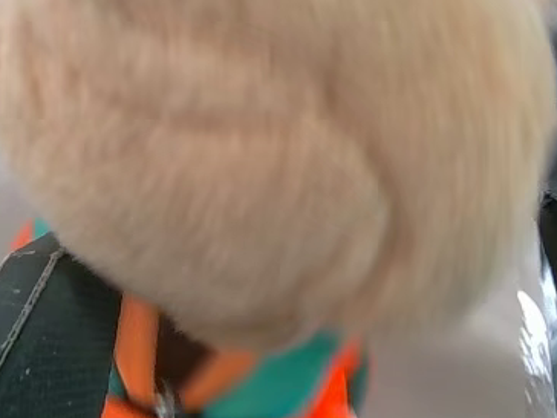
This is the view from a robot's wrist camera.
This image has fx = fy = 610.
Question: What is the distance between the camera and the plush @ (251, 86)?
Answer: Close to 68 mm.

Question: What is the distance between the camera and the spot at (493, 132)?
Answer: Close to 73 mm.

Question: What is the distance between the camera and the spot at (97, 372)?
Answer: Close to 80 mm.

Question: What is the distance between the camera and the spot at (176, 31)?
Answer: Close to 68 mm.

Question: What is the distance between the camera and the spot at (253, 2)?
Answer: Close to 67 mm.

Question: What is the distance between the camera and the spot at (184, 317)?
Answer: Close to 80 mm.

